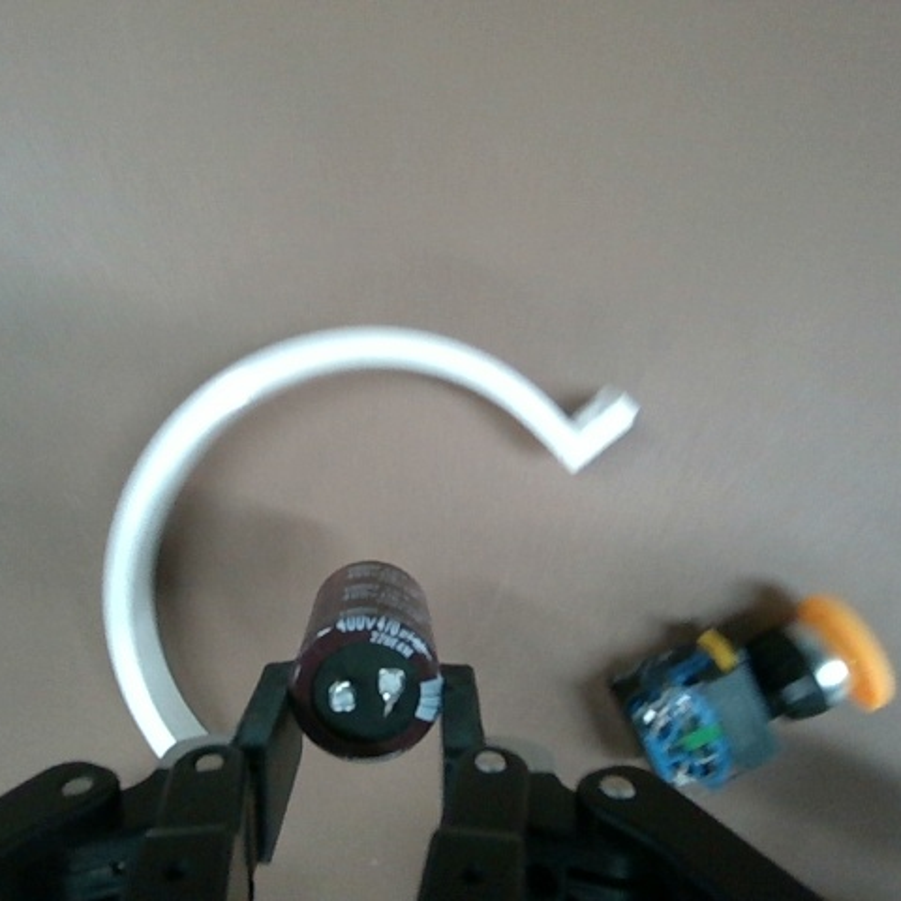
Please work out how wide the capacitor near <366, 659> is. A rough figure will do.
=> I'd estimate 0.03 meters.
